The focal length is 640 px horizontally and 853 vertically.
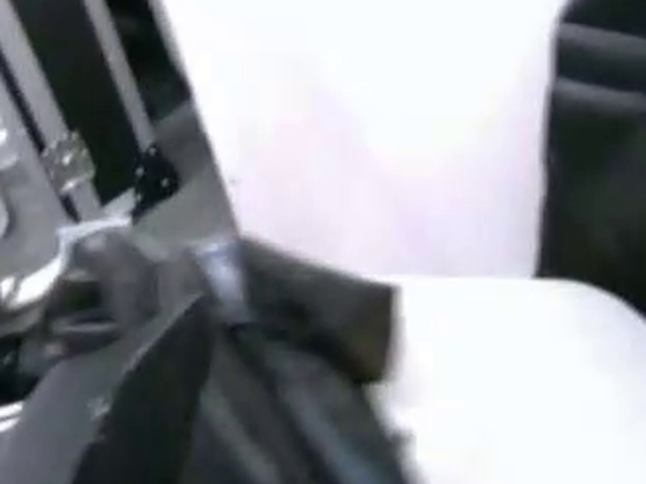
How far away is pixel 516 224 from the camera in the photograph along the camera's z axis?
0.541 m

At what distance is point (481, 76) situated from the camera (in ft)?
1.651

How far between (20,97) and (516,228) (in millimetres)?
950

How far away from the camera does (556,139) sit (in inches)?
15.51

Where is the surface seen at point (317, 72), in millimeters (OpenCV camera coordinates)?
(-4, -130, 675)

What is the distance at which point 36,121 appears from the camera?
120.2 cm

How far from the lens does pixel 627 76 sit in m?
0.347

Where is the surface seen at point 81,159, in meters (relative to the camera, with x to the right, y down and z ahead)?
(-0.442, -0.113, 1.257)

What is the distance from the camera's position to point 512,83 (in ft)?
1.581

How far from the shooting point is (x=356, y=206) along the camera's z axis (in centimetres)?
73.0

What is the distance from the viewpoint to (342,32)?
61.5 cm

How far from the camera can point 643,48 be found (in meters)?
0.336

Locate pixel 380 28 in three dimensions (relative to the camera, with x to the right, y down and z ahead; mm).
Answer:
(52, -140, 573)
